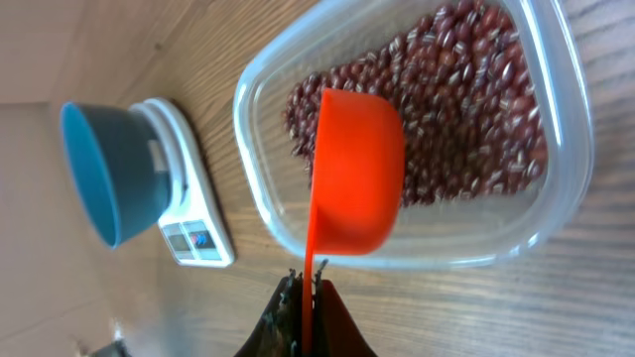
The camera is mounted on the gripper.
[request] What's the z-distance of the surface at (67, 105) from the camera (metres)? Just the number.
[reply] 0.344
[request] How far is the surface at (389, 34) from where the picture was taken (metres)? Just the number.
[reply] 0.156
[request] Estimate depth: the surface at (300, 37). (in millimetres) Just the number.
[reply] 148
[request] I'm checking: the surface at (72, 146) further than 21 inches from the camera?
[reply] nope
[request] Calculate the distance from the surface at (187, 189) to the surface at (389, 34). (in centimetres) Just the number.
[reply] 30.0
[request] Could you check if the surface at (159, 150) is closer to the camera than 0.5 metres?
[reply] yep
